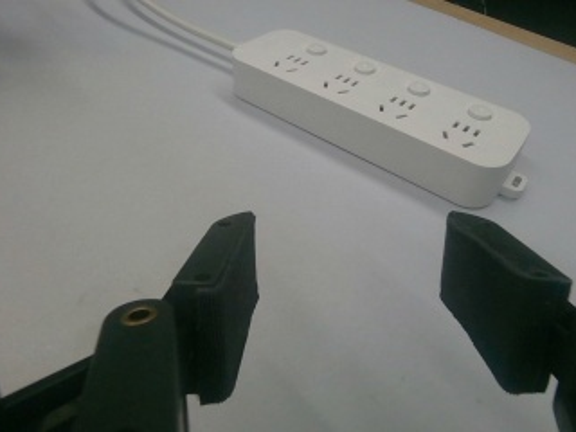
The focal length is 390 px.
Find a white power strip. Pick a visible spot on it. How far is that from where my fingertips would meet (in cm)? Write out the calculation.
Where the fingertips would meet: at (338, 238), depth ≈ 11.2 cm
White power strip: at (443, 139), depth ≈ 21.6 cm
Forward = object depth − fingertip depth = 21.6 − 11.2 = 10.4 cm
Right of the fingertips ≈ 6.6 cm
Down from the fingertips ≈ -4.9 cm
Total distance = √(forward² + right² + down²) = √(10.4² + 6.6² + (-4.9)²) = 13.3 cm
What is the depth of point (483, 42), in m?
0.394
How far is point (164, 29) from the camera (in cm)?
36.6
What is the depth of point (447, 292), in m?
0.097
